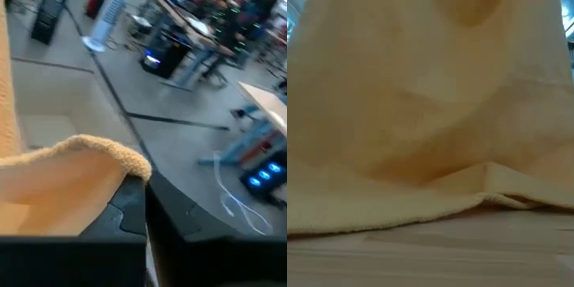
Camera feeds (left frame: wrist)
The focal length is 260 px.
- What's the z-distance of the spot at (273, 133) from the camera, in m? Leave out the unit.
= 2.960
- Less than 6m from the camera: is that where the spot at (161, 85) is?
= yes
